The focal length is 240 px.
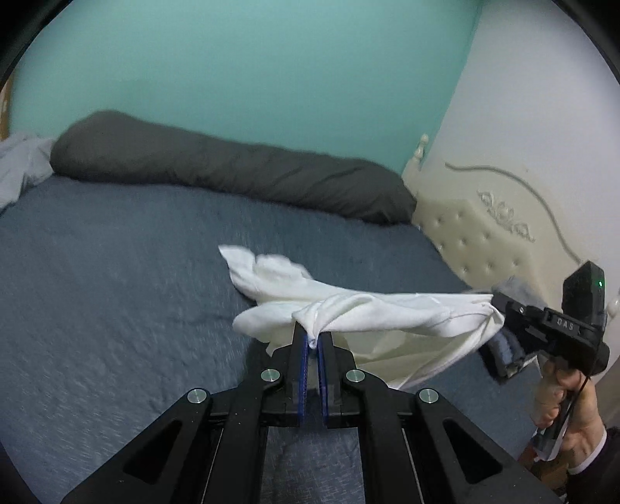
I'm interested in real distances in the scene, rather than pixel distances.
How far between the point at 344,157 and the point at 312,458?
126.9cm

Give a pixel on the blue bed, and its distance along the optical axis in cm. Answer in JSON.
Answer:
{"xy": [116, 271], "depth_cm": 37.3}

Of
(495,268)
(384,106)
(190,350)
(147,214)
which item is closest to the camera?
(190,350)

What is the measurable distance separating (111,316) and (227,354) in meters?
0.224

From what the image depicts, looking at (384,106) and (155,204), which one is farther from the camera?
(384,106)

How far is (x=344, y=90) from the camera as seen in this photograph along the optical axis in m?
0.956

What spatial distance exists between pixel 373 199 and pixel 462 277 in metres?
0.582

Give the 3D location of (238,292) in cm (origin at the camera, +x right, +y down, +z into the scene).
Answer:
(-15.3, 6.5, 48.4)

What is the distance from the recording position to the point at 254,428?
0.200ft

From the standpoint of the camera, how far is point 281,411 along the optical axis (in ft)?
0.234

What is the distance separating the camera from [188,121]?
0.840 meters

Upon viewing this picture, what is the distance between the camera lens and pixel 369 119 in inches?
42.69

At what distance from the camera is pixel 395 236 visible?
1.097 meters

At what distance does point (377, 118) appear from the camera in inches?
42.91

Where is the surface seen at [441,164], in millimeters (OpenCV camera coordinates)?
(750, -559, 1138)

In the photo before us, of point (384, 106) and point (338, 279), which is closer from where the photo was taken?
point (338, 279)

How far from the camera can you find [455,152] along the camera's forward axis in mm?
1048

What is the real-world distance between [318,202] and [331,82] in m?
0.630
